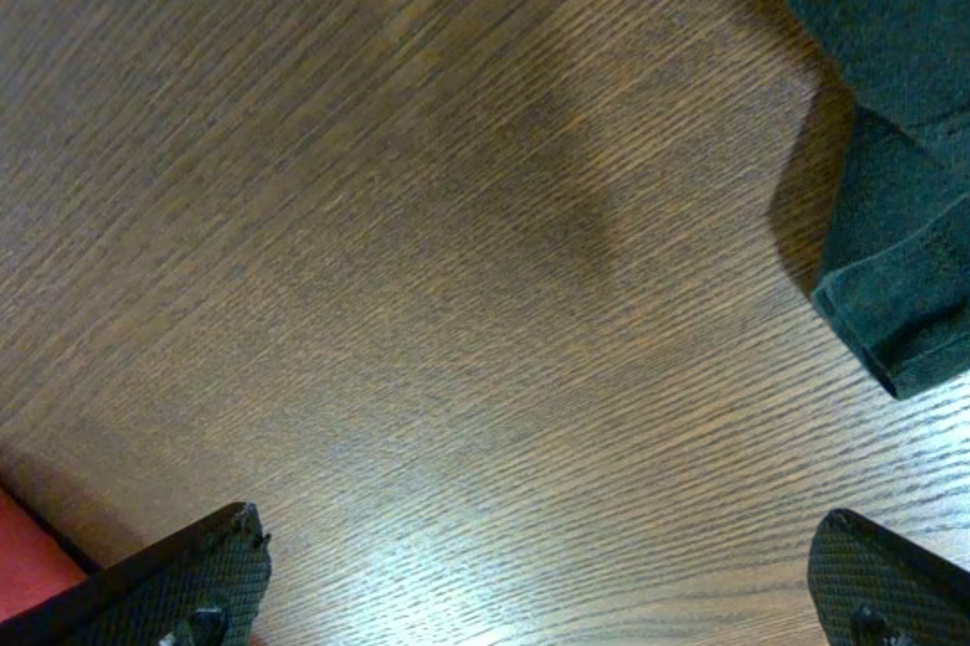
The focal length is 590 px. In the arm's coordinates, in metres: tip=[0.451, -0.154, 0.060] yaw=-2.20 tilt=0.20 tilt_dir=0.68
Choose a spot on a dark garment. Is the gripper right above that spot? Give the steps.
Dark garment: at (969, 267)
Spot straight below the gripper: (585, 365)
Gap right in the picture ≈ 0.082 m
Gap up in the picture ≈ 0.034 m
Picture right, in the arm's axes = (cos(yaw), sin(yaw)) = (cos(-2.20), sin(-2.20)) = (-0.589, -0.808)
Picture up, in the arm's axes = (-sin(yaw), cos(yaw)) = (0.808, -0.589)
Move = gap right × picture right + gap up × picture up = 0.082 × (-0.589, -0.808) + 0.034 × (0.808, -0.589) = (-0.021, -0.086) m
Target = tip + move = (0.451, -0.154) + (-0.021, -0.086) = (0.430, -0.240) m
Distance to move = √((-0.021)² + (-0.086)²) = 0.089 m
Lined up (within 0.02 m)? 0.089 ≥ 0.02, so no
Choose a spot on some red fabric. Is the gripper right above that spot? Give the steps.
Red fabric: at (22, 569)
Spot straight below the gripper: (585, 365)
Gap right in the picture ≈ -0.206 m
Gap up in the picture ≈ -0.099 m
Picture right, in the arm's axes = (cos(yaw), sin(yaw)) = (cos(-2.20), sin(-2.20)) = (-0.589, -0.808)
Picture up, in the arm's axes = (-sin(yaw), cos(yaw)) = (0.808, -0.589)
Move = gap right × picture right + gap up × picture up = -0.206 × (-0.589, -0.808) + (-0.099) × (0.808, -0.589) = (0.041, 0.225) m
Target = tip + move = (0.451, -0.154) + (0.041, 0.225) = (0.492, 0.071) m
Distance to move = √(0.041² + 0.225²) = 0.229 m
Lined up (within 0.02 m)? 0.229 ≥ 0.02, so no
